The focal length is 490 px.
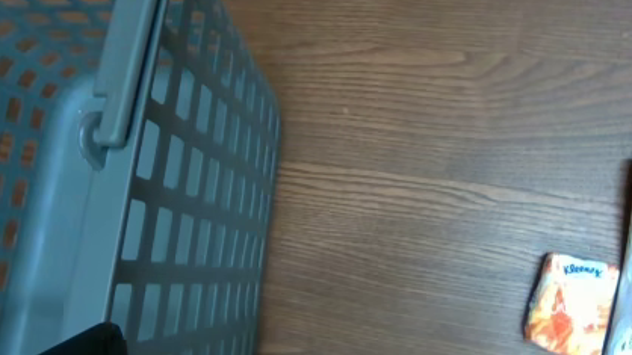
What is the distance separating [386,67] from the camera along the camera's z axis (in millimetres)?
463

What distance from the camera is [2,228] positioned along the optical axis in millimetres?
480

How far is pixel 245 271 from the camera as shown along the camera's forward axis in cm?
38.5

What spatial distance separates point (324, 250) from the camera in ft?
1.45

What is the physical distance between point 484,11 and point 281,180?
24.9 centimetres

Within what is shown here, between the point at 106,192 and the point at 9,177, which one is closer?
the point at 106,192

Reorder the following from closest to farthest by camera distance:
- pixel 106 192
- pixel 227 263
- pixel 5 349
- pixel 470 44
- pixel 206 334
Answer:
pixel 106 192
pixel 206 334
pixel 227 263
pixel 470 44
pixel 5 349

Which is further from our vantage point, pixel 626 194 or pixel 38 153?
pixel 38 153

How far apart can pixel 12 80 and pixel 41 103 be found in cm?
4.0

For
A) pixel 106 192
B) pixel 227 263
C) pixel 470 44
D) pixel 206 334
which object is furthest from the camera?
pixel 470 44

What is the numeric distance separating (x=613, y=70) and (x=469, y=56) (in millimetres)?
127

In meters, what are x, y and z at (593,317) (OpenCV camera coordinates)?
(0.209, 0.106, 0.345)

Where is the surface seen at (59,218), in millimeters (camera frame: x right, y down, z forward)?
(-248, 40, 515)

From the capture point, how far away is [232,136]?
352 millimetres

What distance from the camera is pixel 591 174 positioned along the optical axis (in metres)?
0.39

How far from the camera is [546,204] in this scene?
39.6 cm

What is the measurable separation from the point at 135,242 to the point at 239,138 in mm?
142

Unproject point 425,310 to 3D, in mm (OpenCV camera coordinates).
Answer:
(93, 112, 406)

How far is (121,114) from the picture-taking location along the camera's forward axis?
19.4 cm

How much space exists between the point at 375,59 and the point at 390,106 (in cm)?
5.0

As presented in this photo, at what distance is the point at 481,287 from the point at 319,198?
163mm

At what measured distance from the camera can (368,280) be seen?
0.43 m

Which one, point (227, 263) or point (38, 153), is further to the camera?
point (38, 153)
